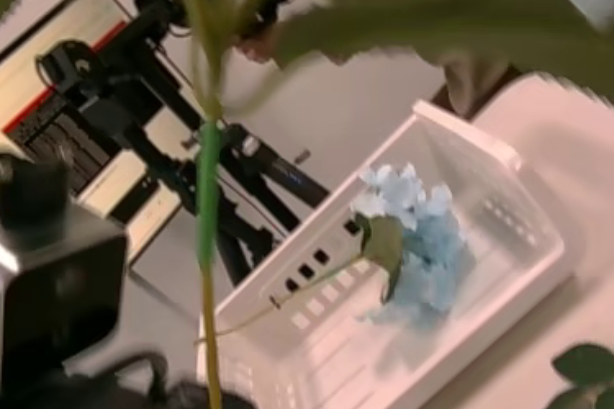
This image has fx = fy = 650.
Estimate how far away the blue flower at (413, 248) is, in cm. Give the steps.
True size ≈ 15.2 cm
Opposite edges: (402, 171), (425, 323)
Size in the image = sqrt((425 - 402)^2 + (323 - 171)^2) = 154 px
Depth = focal length * true size / size in the image = 650 * 15.2 / 154 = 64.2 cm
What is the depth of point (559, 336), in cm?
50.3
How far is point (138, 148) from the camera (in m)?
0.899
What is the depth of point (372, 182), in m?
0.603
